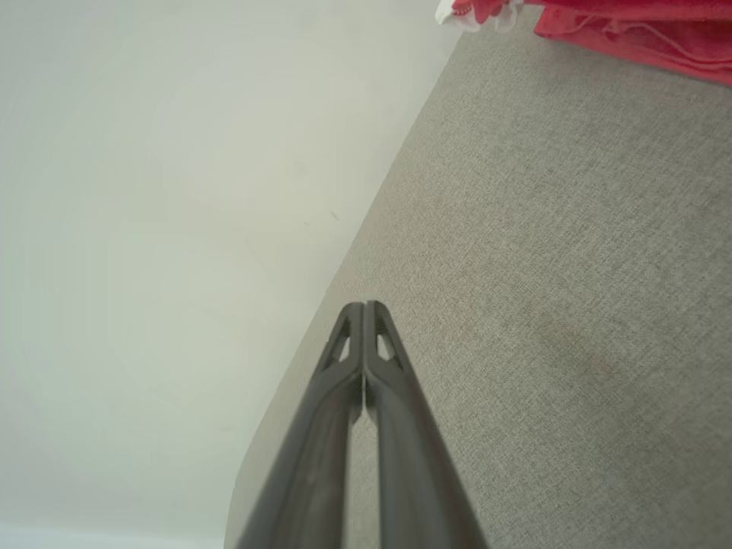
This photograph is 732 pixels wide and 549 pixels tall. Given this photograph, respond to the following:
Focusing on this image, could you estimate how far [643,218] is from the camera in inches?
5.86

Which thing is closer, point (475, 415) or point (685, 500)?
point (685, 500)

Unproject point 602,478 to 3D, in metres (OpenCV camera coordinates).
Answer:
(0.088, 0.076, 0.130)

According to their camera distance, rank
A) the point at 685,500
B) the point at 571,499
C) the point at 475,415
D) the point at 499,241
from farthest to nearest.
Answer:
the point at 499,241
the point at 475,415
the point at 571,499
the point at 685,500

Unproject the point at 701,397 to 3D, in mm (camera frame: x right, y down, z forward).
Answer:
(110, 40, 113)

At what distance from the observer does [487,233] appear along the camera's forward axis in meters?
0.231

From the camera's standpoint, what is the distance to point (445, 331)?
23.4 cm

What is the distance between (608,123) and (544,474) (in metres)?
0.166

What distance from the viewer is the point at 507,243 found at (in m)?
0.212

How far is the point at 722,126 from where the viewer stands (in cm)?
13.5

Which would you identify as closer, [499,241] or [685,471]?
[685,471]

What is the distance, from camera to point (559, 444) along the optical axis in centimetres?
14.8

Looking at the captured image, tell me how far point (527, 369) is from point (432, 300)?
0.094 metres

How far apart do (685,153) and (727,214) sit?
3.2cm

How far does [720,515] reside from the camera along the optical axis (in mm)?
99

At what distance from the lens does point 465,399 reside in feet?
0.657

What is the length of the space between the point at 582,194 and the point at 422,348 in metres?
0.132

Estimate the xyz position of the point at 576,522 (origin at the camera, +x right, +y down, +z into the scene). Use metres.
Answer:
(0.081, 0.095, 0.132)

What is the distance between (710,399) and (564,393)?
5.1 cm

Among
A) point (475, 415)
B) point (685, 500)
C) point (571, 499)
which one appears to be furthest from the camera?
point (475, 415)

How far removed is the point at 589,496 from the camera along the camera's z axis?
131 millimetres

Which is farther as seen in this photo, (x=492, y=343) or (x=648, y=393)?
(x=492, y=343)

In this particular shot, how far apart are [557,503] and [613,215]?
12.4cm
